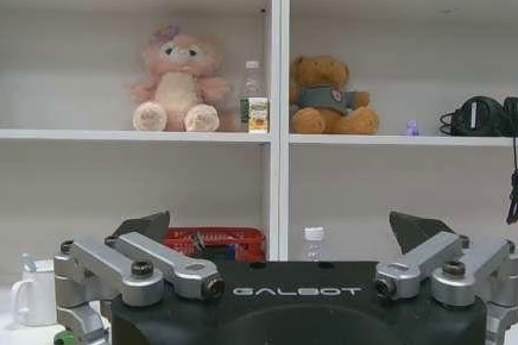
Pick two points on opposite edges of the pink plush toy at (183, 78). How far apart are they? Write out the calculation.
True span: about 17.9 cm
Endpoints: (151, 78), (225, 79)
Apparent span = sqrt((225 - 151)^2 + (79 - 78)^2) = 74 px
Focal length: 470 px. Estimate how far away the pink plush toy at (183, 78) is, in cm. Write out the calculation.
Depth = focal length * true span / apparent span = 470 * 17.9 / 74 = 113.7 cm
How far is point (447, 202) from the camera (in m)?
1.258
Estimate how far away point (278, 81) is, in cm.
100.0
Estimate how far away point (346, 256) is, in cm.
121.7
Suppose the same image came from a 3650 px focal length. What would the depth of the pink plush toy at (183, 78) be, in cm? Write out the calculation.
Depth = focal length * true span / apparent span = 3650 * 17.9 / 74 = 882.9 cm
